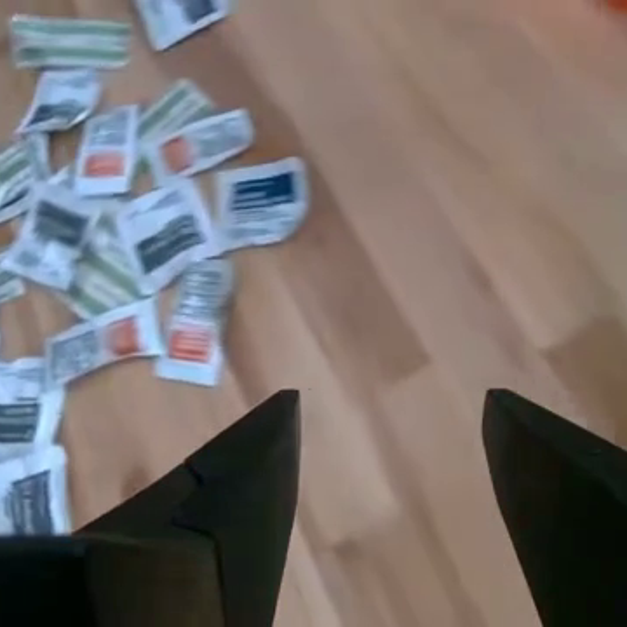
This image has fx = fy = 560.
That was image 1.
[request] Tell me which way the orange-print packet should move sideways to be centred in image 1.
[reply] Right.
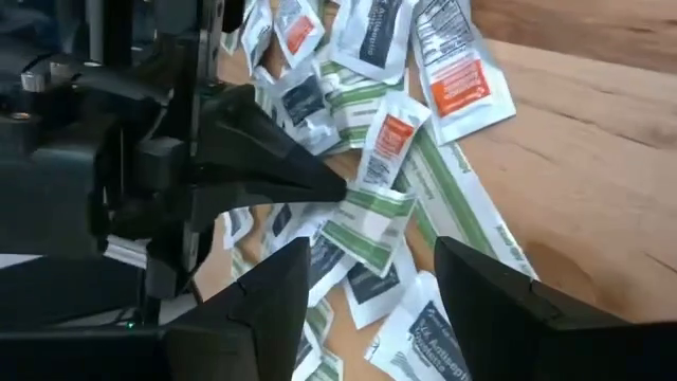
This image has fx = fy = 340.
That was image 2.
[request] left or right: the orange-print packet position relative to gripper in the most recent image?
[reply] Right.
